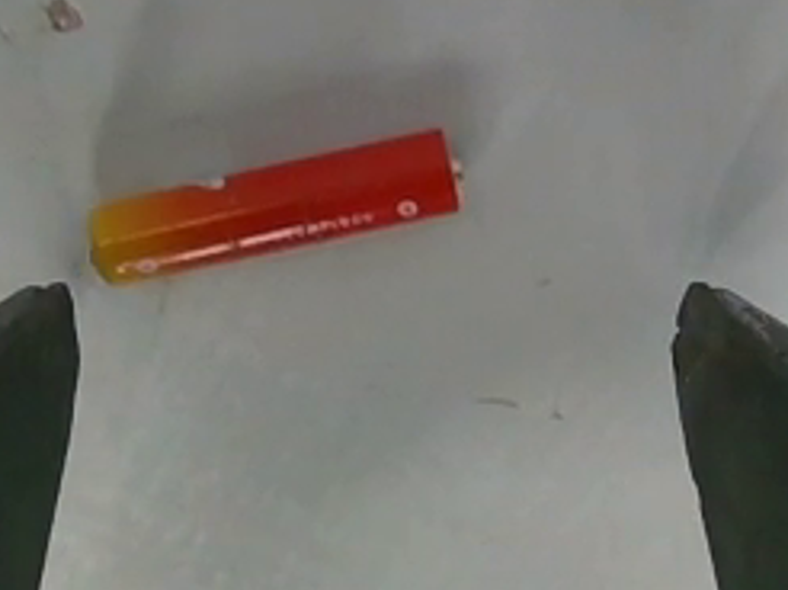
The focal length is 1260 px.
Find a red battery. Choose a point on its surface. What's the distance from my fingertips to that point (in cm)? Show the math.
Where the fingertips would meet: pixel (372, 310), depth ≈ 14.9 cm
Red battery: pixel (277, 210), depth ≈ 14.4 cm
Ahead = object depth − fingertip depth = 14.4 − 14.9 = -0.5 cm
Right of the fingertips ≈ -1.1 cm
Down from the fingertips ≈ -1.2 cm
Total distance = √(ahead² + right² + down²) = √((-0.5)² + (-1.1)² + (-1.2)²) = 1.7 cm
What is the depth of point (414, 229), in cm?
15.4
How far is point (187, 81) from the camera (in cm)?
14.6
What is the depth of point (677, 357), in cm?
14.9
